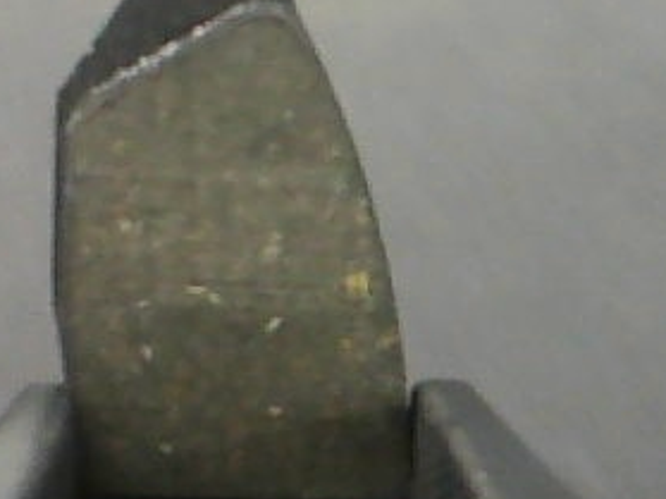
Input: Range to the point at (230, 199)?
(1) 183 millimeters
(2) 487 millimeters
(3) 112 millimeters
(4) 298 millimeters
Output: (3) 112 millimeters
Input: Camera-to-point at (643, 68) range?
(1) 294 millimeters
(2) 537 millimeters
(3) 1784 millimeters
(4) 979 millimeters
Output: (2) 537 millimeters
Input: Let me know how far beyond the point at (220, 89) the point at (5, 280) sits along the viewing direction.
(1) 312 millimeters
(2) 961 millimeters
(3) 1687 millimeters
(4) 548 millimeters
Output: (1) 312 millimeters
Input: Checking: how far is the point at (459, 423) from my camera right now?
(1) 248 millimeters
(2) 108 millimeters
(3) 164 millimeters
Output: (2) 108 millimeters
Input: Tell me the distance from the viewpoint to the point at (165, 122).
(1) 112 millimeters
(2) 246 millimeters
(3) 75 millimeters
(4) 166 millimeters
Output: (1) 112 millimeters
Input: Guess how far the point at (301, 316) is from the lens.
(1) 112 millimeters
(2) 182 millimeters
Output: (1) 112 millimeters
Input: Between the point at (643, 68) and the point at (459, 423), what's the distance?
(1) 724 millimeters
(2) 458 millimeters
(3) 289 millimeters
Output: (2) 458 millimeters
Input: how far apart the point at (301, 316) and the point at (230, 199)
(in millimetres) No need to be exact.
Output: 13 millimeters.
